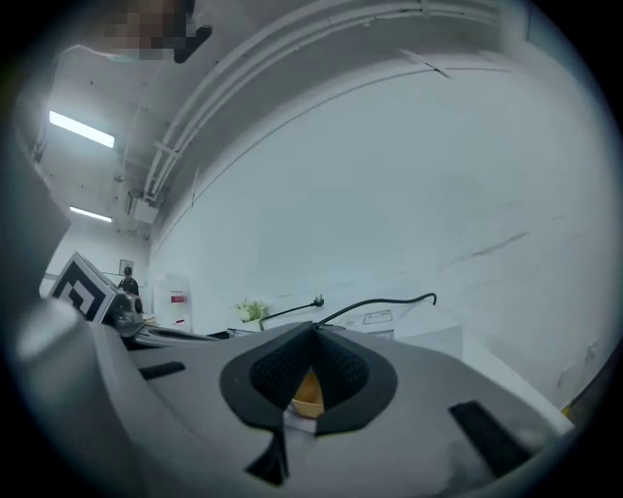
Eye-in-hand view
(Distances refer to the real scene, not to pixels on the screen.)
distance pixel <447, 213> to pixel <442, 178> = 6.2 inches
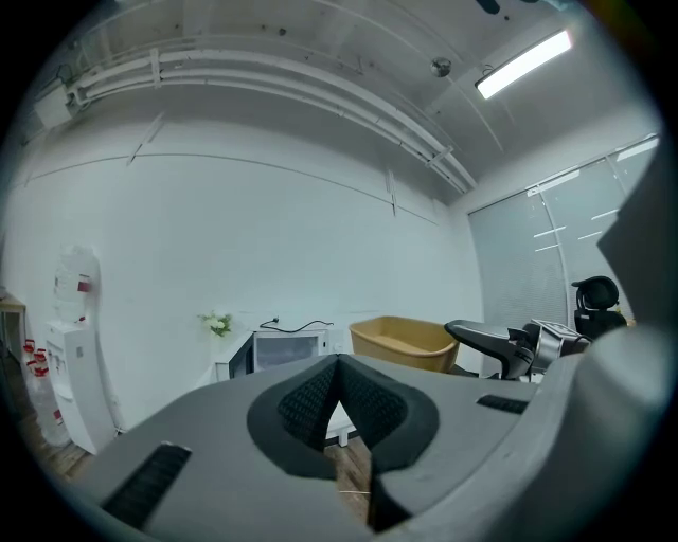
distance the microwave at <281, 349> to pixel <471, 209> = 133.7 inches
